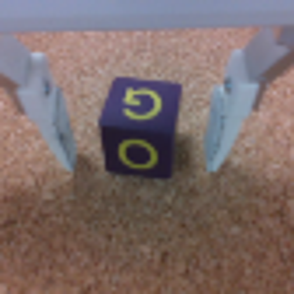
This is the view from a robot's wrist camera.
1. the purple block, width
I need it in cm.
around 3.1 centimeters
2. How long would the purple block be if I held it up to a ruler in cm?
around 4.4 centimeters
3. depth from camera for the purple block
I need it in cm.
around 16.3 centimeters
